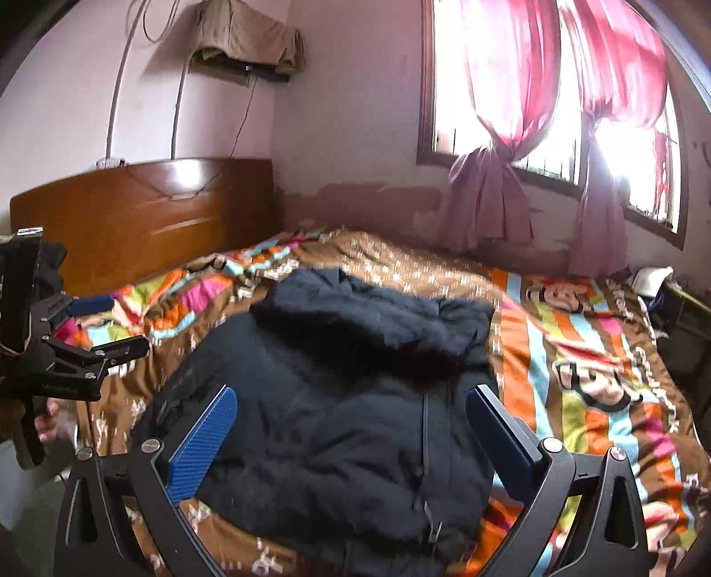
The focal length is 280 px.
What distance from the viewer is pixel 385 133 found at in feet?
4.197

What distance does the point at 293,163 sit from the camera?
151.6 cm

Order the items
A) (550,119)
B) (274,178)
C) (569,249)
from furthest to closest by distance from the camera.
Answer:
(274,178) > (569,249) > (550,119)

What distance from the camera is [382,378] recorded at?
39.9cm

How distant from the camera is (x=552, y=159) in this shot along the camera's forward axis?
1042mm

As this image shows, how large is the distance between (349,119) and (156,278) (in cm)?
123.7

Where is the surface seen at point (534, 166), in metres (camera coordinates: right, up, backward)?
(0.916, 0.645, -1.093)

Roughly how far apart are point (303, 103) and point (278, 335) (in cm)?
149.5

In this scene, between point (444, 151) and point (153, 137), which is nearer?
point (153, 137)

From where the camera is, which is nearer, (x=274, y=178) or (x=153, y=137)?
(x=153, y=137)

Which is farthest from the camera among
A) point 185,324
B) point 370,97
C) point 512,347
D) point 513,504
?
point 370,97

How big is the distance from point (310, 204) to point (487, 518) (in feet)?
5.325

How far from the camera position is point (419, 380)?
0.402m

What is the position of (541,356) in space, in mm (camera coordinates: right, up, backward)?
(409, -141, -489)

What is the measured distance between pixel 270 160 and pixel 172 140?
0.653 meters

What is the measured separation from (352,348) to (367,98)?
138.7cm

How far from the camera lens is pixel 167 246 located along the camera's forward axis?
3.083 feet

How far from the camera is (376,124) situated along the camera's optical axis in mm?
1276

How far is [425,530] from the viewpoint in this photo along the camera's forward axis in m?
0.178

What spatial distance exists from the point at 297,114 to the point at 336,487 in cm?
175.3

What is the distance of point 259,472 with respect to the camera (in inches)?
10.48

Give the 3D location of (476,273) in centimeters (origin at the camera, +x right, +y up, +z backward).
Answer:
(49.7, 6.8, -106.0)

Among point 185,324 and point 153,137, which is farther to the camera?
point 153,137
